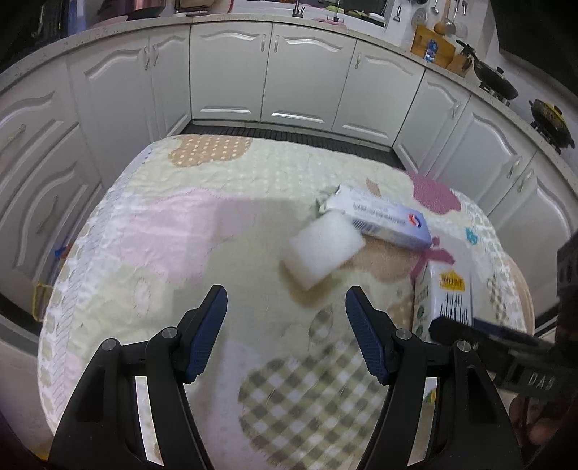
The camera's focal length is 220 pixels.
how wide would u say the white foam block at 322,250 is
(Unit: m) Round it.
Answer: 0.04 metres
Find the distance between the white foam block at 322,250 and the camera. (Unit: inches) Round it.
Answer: 6 inches
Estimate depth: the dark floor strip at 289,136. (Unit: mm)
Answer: 1294 millimetres
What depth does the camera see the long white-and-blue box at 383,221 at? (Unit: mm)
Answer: 189 millimetres
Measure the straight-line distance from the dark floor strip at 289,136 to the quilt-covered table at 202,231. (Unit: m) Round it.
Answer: 1.27 metres
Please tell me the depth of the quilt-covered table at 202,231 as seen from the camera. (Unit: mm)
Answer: 185 millimetres
